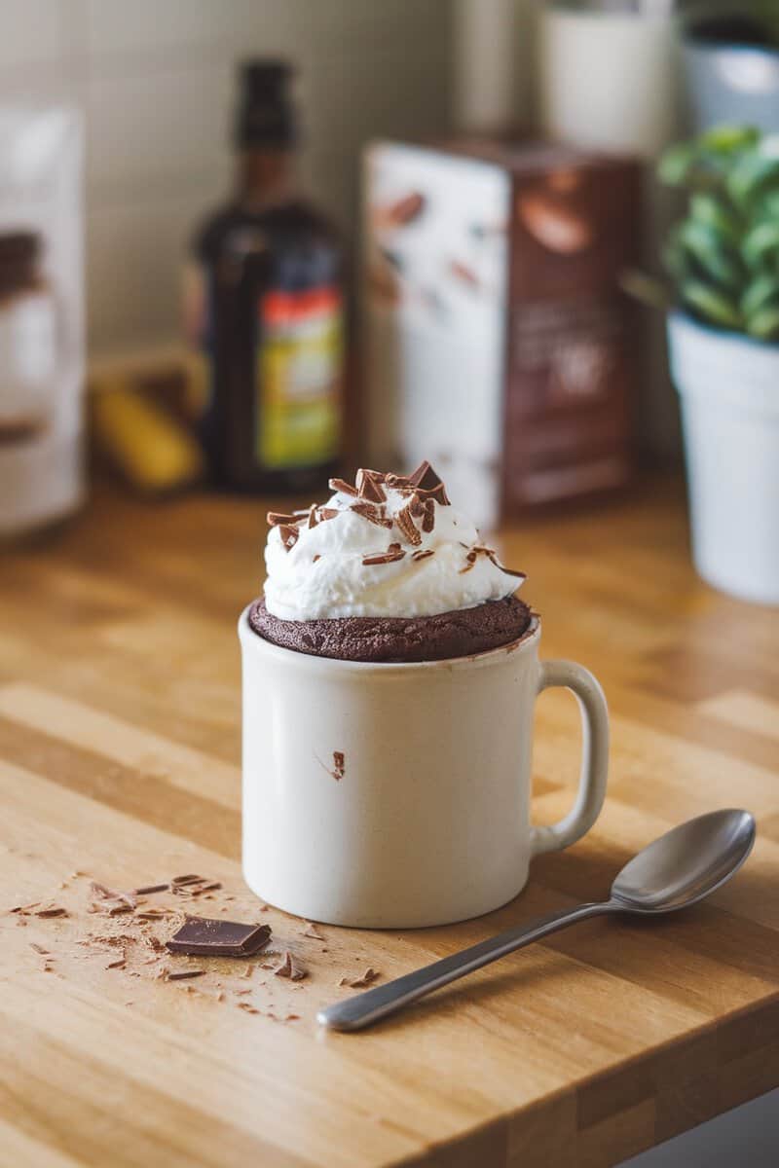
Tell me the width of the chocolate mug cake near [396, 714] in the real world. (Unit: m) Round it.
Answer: 0.10 m
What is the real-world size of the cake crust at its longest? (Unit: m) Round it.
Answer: 0.07 m
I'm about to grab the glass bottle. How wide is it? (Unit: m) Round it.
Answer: 0.07 m
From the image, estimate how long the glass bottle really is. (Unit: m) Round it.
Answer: 0.19 m
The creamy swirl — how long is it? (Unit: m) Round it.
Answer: 0.07 m
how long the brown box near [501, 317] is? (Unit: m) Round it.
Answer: 0.16 m
